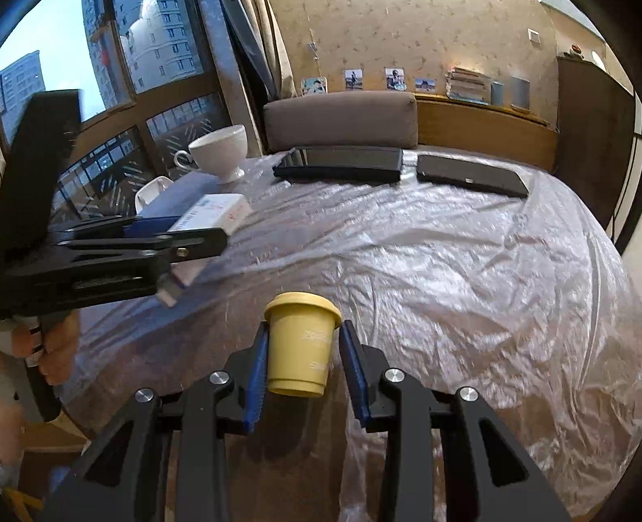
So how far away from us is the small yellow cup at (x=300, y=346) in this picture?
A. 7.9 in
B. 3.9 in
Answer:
B
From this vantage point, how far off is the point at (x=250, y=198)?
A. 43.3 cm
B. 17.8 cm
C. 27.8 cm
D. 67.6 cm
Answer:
C
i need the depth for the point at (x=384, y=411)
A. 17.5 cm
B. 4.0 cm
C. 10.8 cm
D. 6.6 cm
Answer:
D
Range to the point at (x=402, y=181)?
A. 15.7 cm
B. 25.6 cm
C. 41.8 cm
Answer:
B
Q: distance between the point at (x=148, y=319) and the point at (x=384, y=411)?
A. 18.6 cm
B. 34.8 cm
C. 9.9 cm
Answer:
A
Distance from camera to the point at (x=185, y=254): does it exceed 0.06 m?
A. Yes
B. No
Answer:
A
